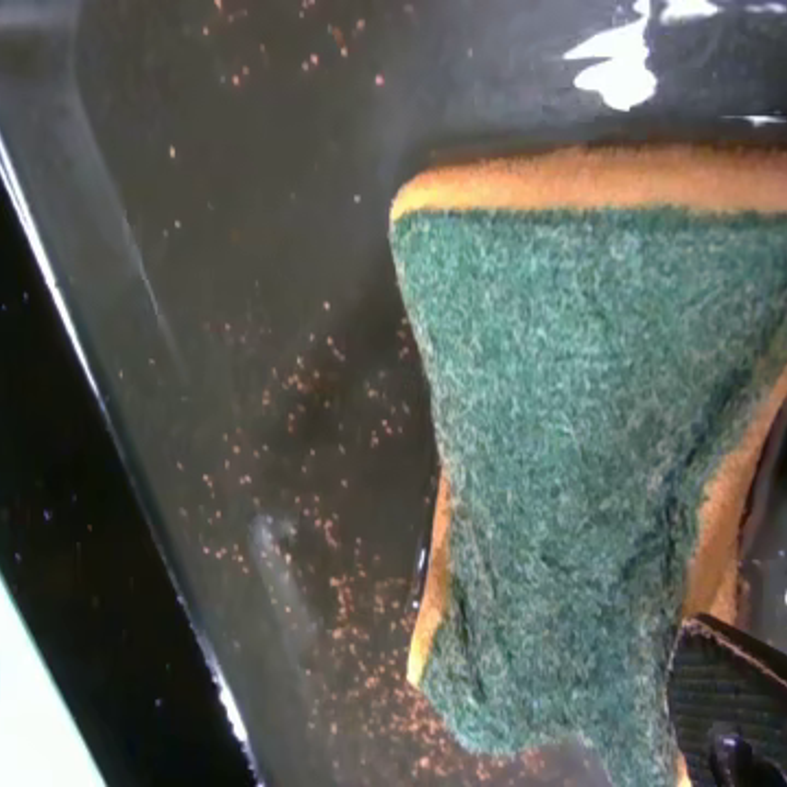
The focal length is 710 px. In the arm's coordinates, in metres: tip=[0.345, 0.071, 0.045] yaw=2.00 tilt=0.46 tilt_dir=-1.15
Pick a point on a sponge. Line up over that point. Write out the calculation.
Sponge: at (617, 272)
Where the gripper would land: (420, 509)
Offset right in the image ≈ 0.026 m
Offset up in the image ≈ 0.051 m
Image right, in the arm's axes = (cos(yaw), sin(yaw)) = (cos(2.00), sin(2.00)) = (-0.416, 0.909)
Image up, in the arm's axes = (-sin(yaw), cos(yaw)) = (-0.909, -0.416)
Move = offset right × image right + offset up × image up = 0.026 × (-0.416, 0.909) + 0.051 × (-0.909, -0.416) = (-0.057, 0.002) m
Target = tip + move = (0.345, 0.071) + (-0.057, 0.002) = (0.288, 0.073) m
Distance to move = √((-0.057)² + 0.002²) = 0.057 m
Lined up before the move (within 0.02 m)? 0.057 ≥ 0.02, so no
